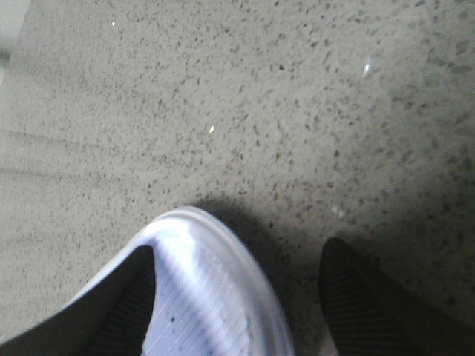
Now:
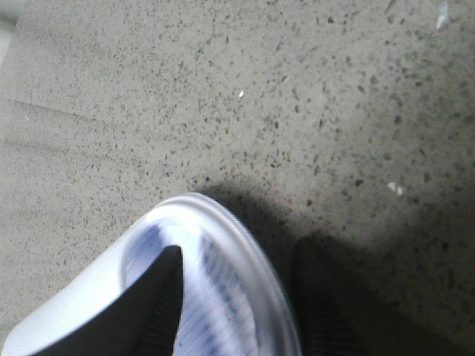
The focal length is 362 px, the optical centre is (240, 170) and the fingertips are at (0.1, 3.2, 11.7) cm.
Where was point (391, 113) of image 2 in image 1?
[331, 147]
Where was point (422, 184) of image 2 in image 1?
[358, 208]
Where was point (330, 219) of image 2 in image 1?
[288, 239]
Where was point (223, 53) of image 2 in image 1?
[195, 93]
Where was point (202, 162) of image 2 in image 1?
[180, 190]
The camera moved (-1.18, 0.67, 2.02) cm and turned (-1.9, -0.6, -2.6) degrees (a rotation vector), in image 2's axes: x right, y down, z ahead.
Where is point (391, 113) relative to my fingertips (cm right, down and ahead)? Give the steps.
In image 1: (331, 147)
Lens distortion: small
With the camera's turn undone = (331, 147) rotated by (1.9, 0.6, 2.6) degrees = (337, 139)
Parallax in x = 337 − 391 = -54 px
Pixels from centre = 337 − 240 = 97 px
Depth = (focal length × move right − pixels from centre × move ahead) ÷ parallax = (362 × (-1.18) − 97 × 2.02) ÷ (-54) = (-427.16 − 195.94) ÷ (-54) = -623.1 ÷ (-54) = 11.5 cm
Right of the camera = (x − centre x) × depth ÷ focal length = (391 − 240) × 11.5 ÷ 362 = 4.8 cm
Down from the camera = (y − centre y) × depth ÷ focal length = (113 − 170) × 11.5 ÷ 362 = -1.8 cm
From the fingertips = (right, down, depth) − fingertips = (4.8, -1.8, 11.5) − (0.1, 3.2, 11.7) = (4.7, -5.0, -0.2) cm
Is that point where the fingertips would close? no
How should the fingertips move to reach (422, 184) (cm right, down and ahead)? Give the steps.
In image 1: (358, 208)
Lens distortion: small
With the camera's turn undone = (358, 208) rotated by (1.9, 0.6, 2.6) degrees = (360, 201)
Parallax in x = 360 − 422 = -62 px
Pixels from centre = 360 − 240 = 120 px
Depth = (focal length × move right − pixels from centre × move ahead) ÷ parallax = (362 × (-1.18) − 120 × 2.02) ÷ (-62) = (-427.16 − 242.4) ÷ (-62) = -669.56 ÷ (-62) = 10.8 cm
Right of the camera = (x − centre x) × depth ÷ focal length = (422 − 240) × 10.8 ÷ 362 = 5.4 cm
Down from the camera = (y − centre y) × depth ÷ focal length = (184 − 170) × 10.8 ÷ 362 = 0.4 cm
From the fingertips = (right, down, depth) − fingertips = (5.4, 0.4, 10.8) − (0.1, 3.2, 11.7) = (5.3, -2.8, -0.9) cm
Is that point where the fingertips would close? no
